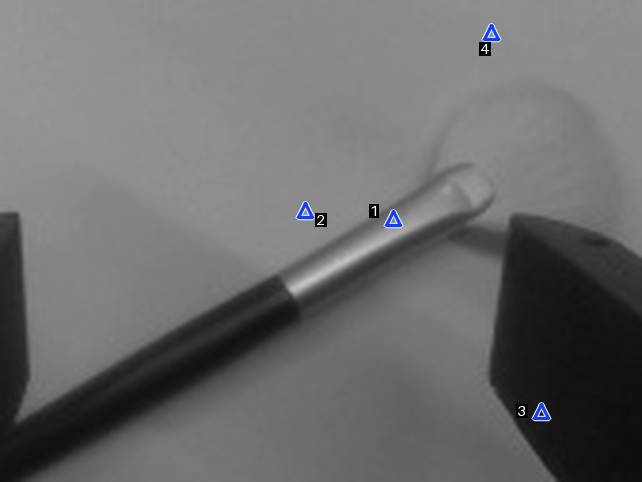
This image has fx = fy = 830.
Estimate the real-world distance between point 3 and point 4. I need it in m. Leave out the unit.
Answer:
0.08
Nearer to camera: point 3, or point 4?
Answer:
point 3
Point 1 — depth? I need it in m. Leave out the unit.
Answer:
0.13
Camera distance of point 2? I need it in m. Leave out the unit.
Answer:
0.14
